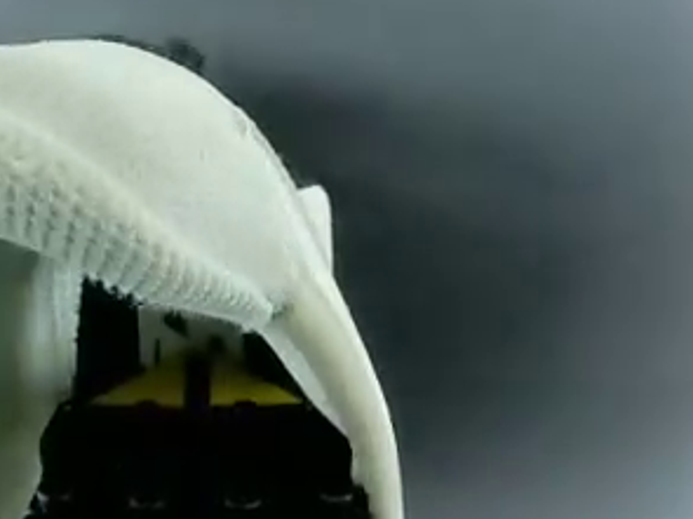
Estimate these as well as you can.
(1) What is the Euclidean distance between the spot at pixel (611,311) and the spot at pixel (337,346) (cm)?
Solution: 12.7 centimetres.
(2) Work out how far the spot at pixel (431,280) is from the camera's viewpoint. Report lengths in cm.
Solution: 15.1 centimetres.
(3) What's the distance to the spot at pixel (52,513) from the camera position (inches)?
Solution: 2.4 inches.
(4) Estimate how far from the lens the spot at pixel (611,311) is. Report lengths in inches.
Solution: 6.5 inches.
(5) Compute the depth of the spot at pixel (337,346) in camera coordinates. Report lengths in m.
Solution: 0.088 metres.
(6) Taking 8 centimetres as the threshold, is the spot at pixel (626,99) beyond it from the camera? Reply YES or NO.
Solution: YES.
